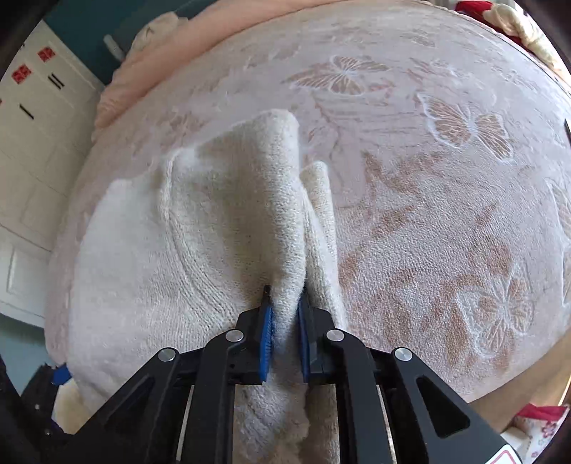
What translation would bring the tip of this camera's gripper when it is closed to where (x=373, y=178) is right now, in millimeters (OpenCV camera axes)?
(64, -83, 23)

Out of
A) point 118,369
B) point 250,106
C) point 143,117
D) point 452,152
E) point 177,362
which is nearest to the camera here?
point 177,362

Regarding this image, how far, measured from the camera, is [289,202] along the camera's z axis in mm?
105

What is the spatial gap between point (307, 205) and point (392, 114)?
0.151 m

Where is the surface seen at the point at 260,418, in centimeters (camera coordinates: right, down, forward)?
(-1.3, 9.2, 8.7)

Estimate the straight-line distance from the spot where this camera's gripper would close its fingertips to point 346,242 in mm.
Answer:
53

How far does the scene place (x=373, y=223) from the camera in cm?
14.0

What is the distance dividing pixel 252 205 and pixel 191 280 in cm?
5.5

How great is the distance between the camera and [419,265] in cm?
11.9

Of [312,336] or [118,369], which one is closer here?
[312,336]

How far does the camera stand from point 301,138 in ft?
0.641

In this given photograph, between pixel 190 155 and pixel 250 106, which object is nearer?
pixel 190 155

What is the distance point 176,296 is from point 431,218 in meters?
0.169

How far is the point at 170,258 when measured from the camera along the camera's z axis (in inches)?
4.87

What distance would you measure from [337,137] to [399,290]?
0.139m

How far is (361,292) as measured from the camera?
0.126m

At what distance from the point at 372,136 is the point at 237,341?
0.184 metres

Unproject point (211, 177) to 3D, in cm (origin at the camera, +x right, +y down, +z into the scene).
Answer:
(-4.8, -4.0, 13.2)

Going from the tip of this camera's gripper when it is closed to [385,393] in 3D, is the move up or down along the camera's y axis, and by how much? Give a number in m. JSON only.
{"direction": "down", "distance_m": 0.018}

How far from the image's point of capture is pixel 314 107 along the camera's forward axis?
210mm

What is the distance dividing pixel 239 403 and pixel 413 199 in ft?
0.545

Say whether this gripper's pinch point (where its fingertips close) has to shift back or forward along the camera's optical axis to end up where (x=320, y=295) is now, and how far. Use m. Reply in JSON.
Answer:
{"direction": "back", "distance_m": 0.029}

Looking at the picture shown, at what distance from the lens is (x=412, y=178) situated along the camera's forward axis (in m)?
0.142

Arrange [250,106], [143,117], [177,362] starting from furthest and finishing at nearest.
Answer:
[143,117], [250,106], [177,362]

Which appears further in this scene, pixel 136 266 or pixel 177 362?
pixel 136 266

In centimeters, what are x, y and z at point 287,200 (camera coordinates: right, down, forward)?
(0.0, -1.9, 10.5)

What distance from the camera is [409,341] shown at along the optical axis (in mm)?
105
